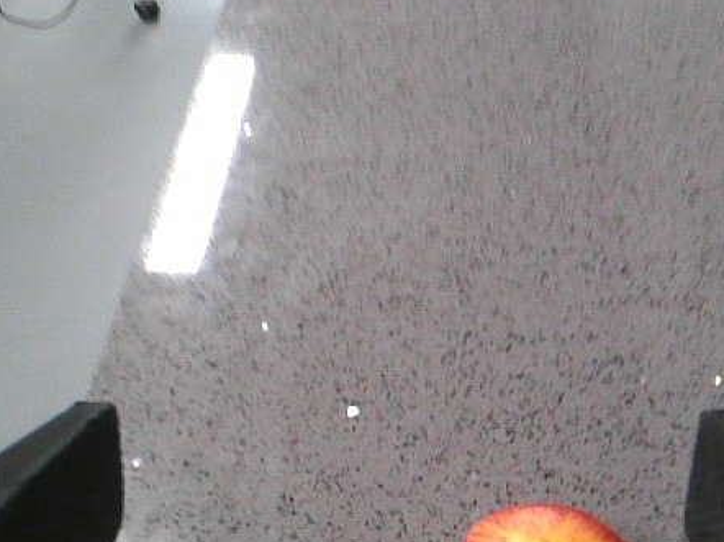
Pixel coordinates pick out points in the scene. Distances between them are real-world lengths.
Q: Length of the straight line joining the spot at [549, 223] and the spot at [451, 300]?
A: about 7.3 centimeters
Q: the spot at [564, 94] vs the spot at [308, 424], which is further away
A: the spot at [564, 94]
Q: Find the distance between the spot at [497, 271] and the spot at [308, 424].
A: about 12.5 centimeters
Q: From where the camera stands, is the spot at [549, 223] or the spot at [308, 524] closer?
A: the spot at [308, 524]
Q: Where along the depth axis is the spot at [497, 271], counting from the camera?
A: about 41.4 centimeters
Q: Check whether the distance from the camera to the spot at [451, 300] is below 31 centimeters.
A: no
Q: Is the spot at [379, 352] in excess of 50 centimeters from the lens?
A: no
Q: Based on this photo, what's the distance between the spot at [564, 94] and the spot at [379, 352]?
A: about 21.3 centimeters
